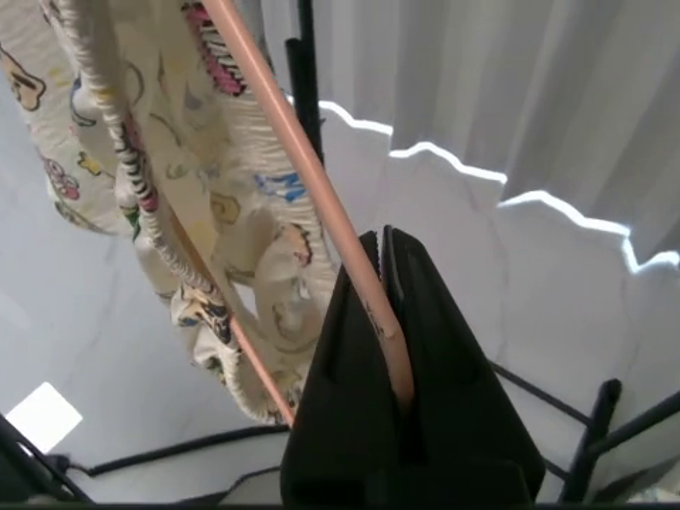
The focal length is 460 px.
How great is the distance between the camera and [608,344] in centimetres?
116.0

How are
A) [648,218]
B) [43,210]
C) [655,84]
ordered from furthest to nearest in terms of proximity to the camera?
[43,210] → [648,218] → [655,84]

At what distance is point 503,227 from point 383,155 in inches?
19.09

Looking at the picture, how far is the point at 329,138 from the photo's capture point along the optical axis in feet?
5.47

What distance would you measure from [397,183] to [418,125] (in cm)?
21.1

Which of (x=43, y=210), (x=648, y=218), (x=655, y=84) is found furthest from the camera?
(x=43, y=210)

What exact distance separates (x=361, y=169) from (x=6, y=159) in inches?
50.19

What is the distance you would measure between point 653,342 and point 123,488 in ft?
4.34

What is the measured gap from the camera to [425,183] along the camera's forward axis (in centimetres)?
151.5

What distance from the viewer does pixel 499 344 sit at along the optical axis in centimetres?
117.4

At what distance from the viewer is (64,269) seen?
1.34m

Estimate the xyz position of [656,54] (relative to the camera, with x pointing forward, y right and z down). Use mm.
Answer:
(976, 687, -435)

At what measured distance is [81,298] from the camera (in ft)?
4.19

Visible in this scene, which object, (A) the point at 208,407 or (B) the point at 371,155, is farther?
(B) the point at 371,155

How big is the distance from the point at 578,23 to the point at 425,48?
16.71 inches

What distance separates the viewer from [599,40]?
103.0 cm

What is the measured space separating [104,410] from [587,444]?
111.7 centimetres

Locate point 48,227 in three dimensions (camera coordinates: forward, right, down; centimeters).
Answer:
(143.6, -91.8, -8.7)

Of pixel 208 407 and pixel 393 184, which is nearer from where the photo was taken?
pixel 208 407

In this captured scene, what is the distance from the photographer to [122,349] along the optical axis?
1.18 meters

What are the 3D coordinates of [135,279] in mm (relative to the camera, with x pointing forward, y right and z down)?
(1311, -587, 71)

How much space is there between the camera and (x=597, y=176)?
4.150 ft

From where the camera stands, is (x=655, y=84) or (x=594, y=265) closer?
(x=655, y=84)
